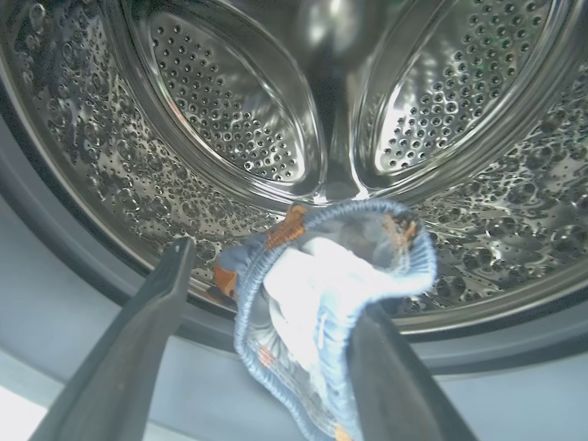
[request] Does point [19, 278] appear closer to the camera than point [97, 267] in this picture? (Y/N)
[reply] Y
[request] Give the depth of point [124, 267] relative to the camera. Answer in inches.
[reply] Around 7.8 inches.
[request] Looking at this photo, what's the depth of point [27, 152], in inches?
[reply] Maybe 6.0 inches.
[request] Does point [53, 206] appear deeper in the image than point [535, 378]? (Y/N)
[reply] Y
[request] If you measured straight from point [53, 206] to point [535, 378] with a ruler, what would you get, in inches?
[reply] The distance is about 10.8 inches.
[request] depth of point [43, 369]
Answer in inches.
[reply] It's about 5.4 inches away.
